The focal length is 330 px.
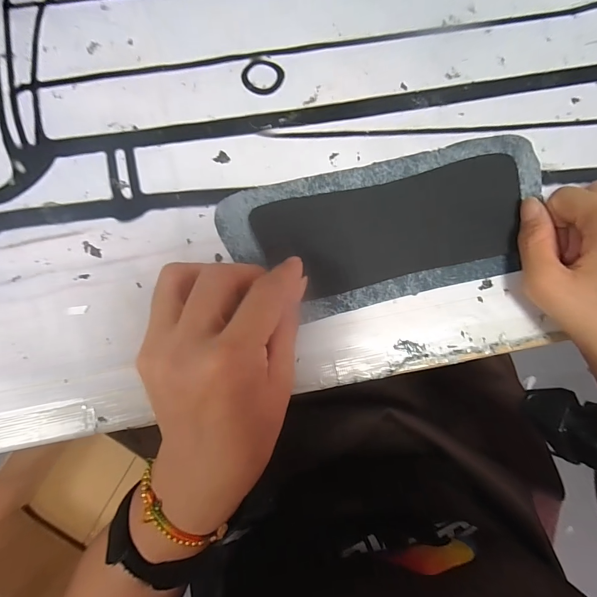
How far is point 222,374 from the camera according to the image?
14.5cm

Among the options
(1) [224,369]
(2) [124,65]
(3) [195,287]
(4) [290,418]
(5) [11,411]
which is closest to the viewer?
(1) [224,369]

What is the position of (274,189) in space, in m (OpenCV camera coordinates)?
(-0.016, -0.076, 0.231)

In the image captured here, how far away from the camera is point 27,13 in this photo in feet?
0.81

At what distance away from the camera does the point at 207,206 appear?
0.23 m

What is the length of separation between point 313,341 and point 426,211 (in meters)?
0.12

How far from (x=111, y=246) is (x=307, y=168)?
14.3 centimetres

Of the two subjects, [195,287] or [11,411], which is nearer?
[195,287]

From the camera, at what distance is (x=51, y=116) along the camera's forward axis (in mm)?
235

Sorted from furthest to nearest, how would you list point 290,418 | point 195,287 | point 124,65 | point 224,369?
1. point 290,418
2. point 124,65
3. point 195,287
4. point 224,369

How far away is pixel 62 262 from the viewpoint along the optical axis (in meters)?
0.22

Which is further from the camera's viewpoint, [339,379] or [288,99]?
[288,99]

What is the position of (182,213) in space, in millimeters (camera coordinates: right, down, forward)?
(-79, -58, 226)

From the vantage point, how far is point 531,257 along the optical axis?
212 millimetres

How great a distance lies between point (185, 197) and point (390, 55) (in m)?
0.19

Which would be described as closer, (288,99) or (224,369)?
(224,369)

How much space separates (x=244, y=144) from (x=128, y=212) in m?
0.09

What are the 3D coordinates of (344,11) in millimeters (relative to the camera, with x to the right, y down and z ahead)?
(35, -221, 255)

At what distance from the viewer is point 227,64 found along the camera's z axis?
0.24 meters

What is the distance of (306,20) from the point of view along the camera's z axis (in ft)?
0.83

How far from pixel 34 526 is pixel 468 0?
1315 mm

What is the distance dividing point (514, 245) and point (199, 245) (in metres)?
0.21

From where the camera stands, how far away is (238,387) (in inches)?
5.84
